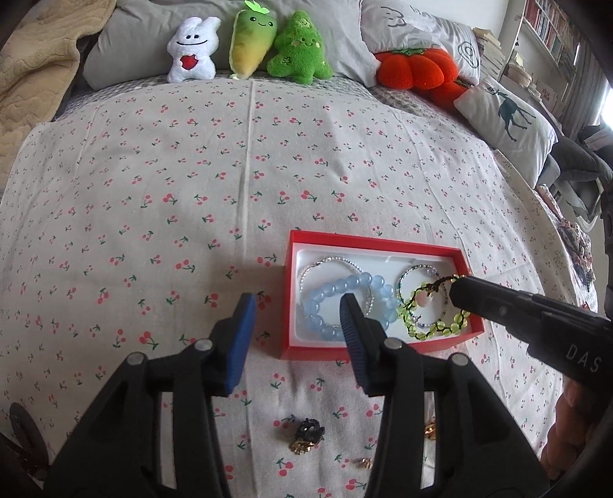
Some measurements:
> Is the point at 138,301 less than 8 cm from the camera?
no
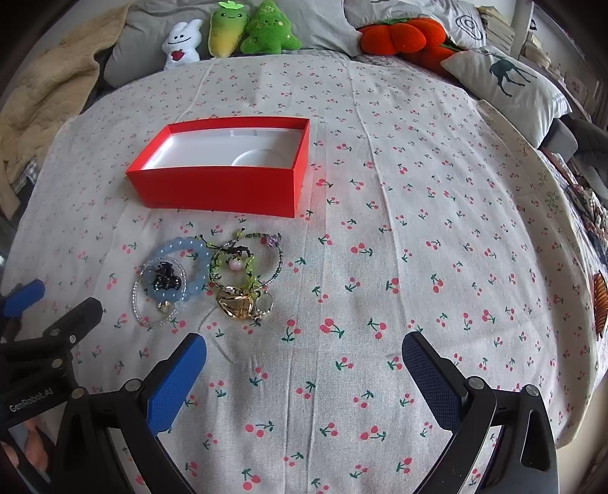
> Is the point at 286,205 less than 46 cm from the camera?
yes
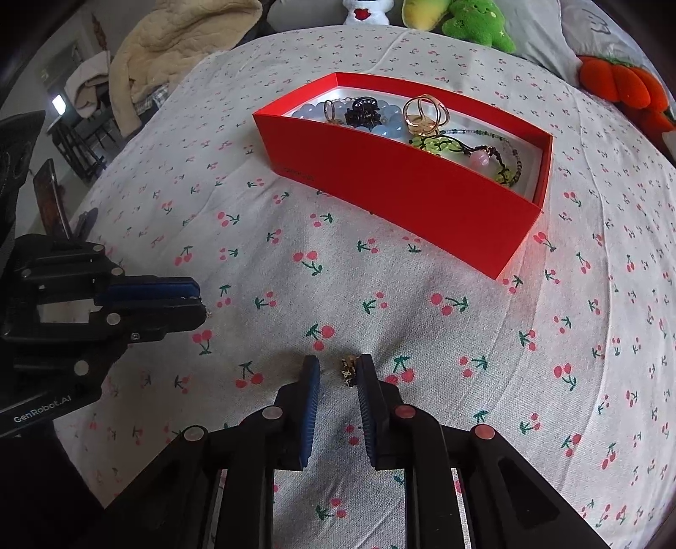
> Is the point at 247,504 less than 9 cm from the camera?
yes
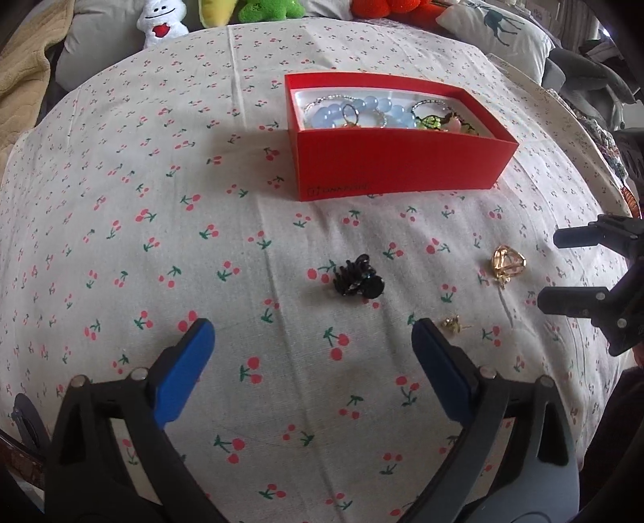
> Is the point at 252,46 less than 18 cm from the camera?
no
